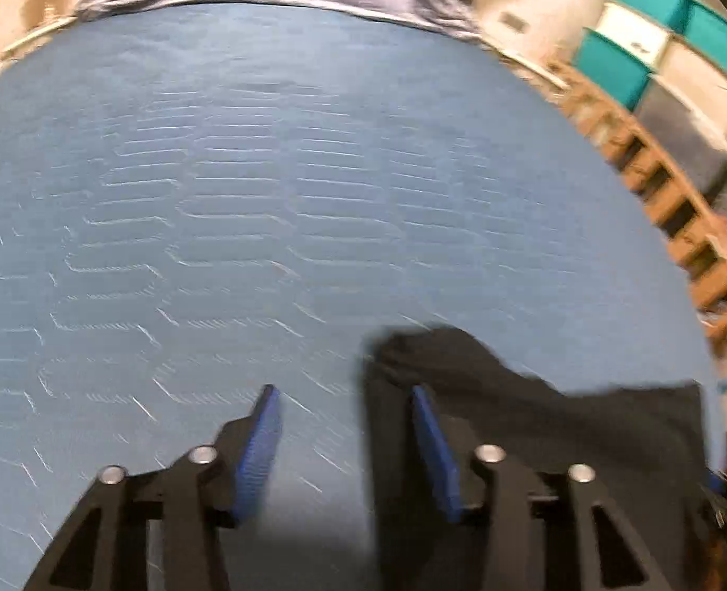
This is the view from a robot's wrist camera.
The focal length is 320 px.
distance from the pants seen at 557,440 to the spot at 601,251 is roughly 9.6 inches
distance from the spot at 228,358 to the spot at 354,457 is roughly 2.5 inches
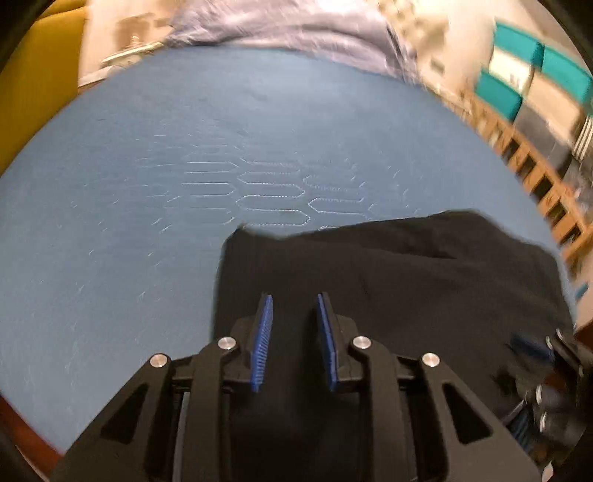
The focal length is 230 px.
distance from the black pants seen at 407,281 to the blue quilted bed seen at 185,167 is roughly 9.2 inches
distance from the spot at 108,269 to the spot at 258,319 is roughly 5.3 inches
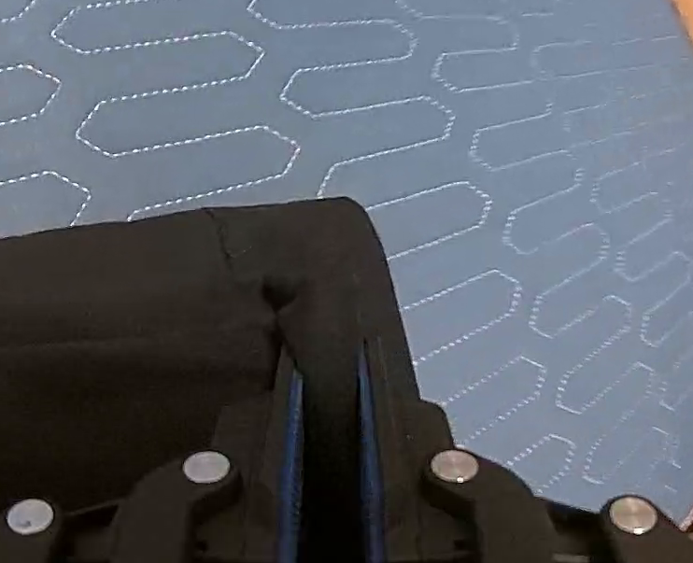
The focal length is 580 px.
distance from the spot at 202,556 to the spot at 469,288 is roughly 5.4 inches
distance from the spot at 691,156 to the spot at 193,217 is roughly 11.3 inches
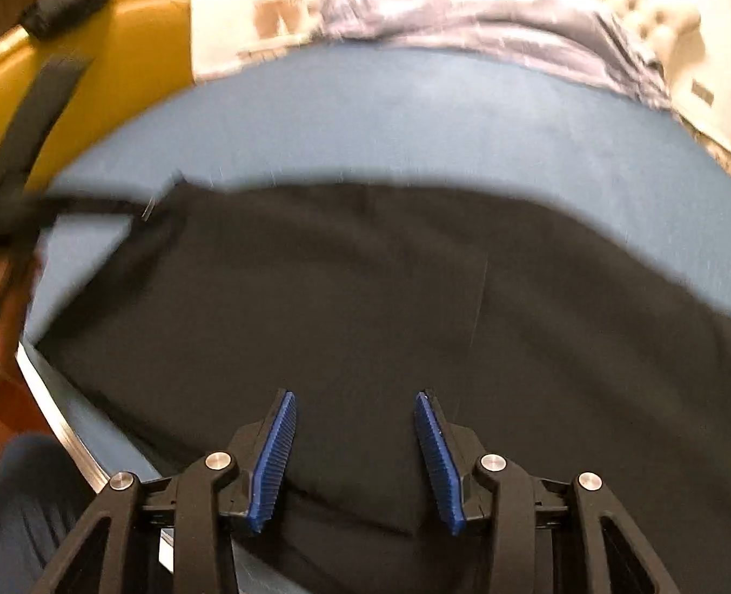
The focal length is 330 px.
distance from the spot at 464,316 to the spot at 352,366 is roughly 2.4 inches
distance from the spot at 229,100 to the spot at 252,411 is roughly 26.7 inches
